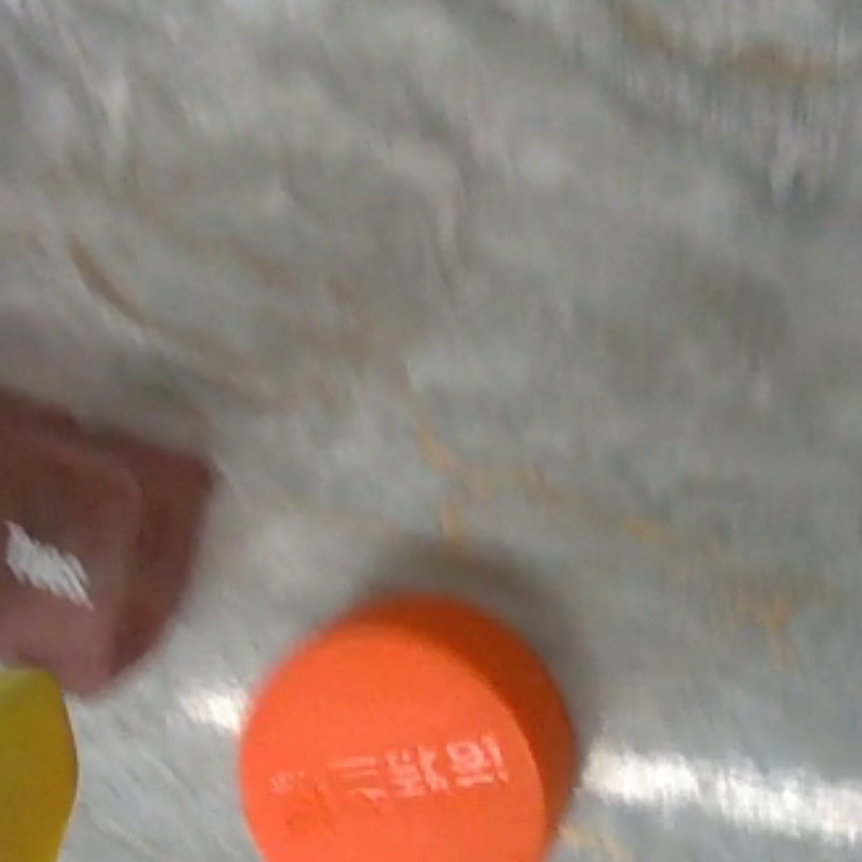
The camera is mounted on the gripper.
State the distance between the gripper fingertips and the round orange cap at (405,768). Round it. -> 7 cm away.
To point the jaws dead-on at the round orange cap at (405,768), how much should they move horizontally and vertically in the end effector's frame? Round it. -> Move the gripper 1 cm left and 5 cm down.
